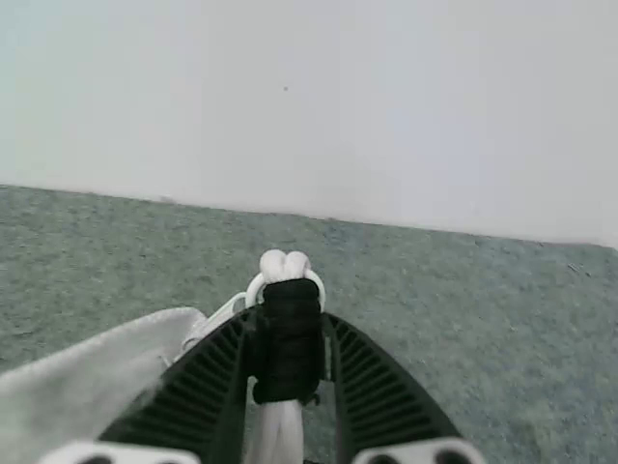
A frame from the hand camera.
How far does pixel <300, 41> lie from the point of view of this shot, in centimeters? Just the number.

34.1

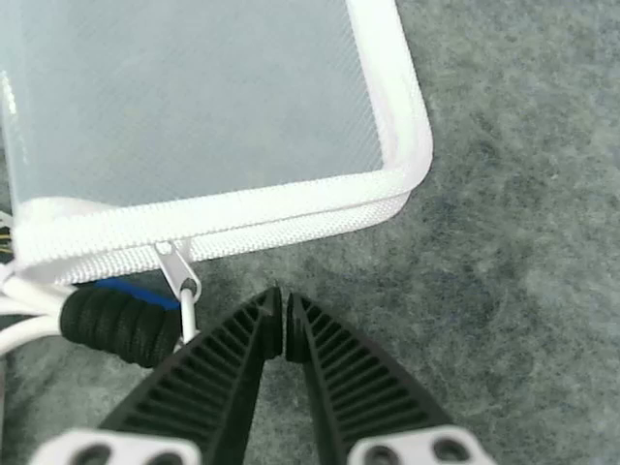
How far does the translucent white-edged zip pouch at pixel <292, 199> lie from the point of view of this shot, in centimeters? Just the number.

12.0

